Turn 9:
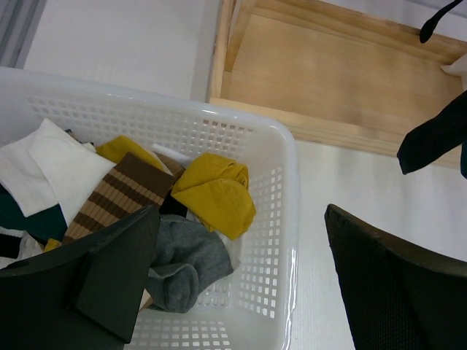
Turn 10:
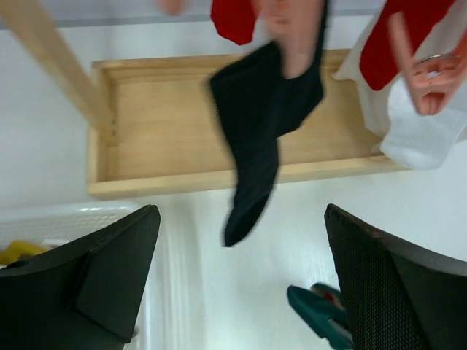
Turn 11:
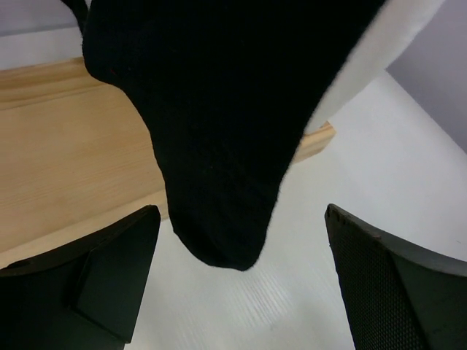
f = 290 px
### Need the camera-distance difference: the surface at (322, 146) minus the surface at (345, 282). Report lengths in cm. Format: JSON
{"answer_cm": 30.0}

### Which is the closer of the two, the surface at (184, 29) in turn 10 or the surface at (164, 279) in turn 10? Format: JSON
{"answer": "surface at (164, 279) in turn 10"}

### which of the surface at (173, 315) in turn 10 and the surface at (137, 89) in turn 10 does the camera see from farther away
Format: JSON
{"answer": "surface at (137, 89) in turn 10"}

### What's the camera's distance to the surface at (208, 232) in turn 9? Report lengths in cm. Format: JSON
{"answer_cm": 35.5}

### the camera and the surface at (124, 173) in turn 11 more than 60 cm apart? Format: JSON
{"answer": false}

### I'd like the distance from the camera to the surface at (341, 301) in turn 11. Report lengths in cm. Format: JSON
{"answer_cm": 33.9}

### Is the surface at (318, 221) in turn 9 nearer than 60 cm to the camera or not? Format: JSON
{"answer": true}

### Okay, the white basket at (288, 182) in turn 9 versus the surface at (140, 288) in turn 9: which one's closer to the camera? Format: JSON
{"answer": "surface at (140, 288) in turn 9"}

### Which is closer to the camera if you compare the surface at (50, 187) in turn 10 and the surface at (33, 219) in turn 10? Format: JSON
{"answer": "surface at (33, 219) in turn 10"}

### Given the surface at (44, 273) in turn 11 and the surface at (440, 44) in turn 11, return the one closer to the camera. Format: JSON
{"answer": "surface at (44, 273) in turn 11"}

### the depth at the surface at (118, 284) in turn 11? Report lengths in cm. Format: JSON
{"answer_cm": 10.4}

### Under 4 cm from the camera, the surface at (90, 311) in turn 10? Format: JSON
{"answer": false}

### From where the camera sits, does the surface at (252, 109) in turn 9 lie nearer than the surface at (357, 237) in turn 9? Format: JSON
{"answer": false}

